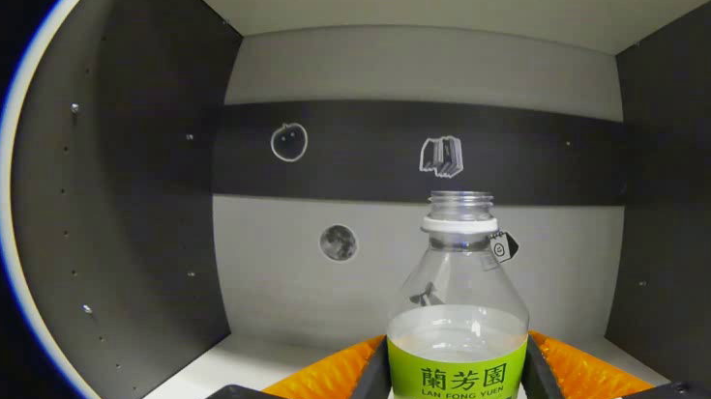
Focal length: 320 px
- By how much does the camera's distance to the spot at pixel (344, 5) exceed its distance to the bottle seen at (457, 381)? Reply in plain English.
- 88 millimeters more distance.
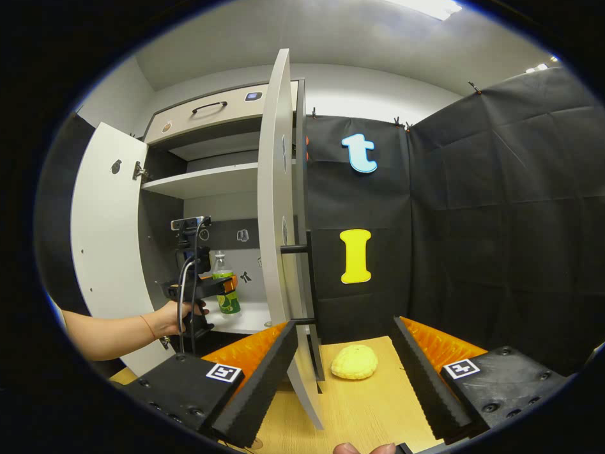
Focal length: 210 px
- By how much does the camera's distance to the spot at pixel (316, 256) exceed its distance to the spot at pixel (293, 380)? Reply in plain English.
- 823 millimeters more distance.
